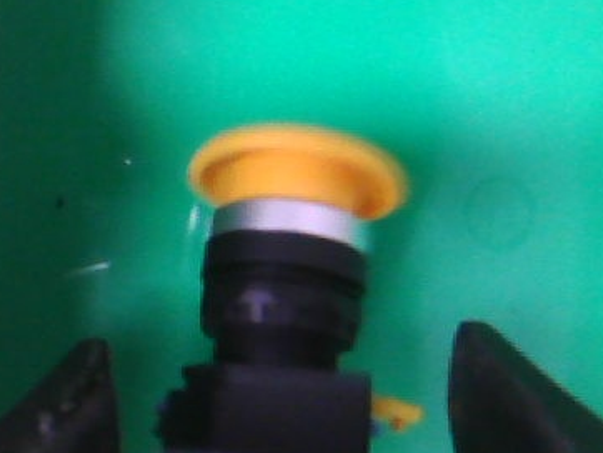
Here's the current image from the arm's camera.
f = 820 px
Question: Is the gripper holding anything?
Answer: No, the gripper doesn't appear to be holding anything.

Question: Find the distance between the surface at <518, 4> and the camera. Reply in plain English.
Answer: Its depth is about 185 millimetres.

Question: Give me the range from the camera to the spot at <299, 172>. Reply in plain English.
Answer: That's 125 millimetres.

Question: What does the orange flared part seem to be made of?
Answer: Soft rubber or silicone

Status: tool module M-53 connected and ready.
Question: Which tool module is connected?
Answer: The connected tool module is M-53.

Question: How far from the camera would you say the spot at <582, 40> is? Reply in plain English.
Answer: About 187 millimetres from the camera.

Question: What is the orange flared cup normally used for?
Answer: Picking things up by suction

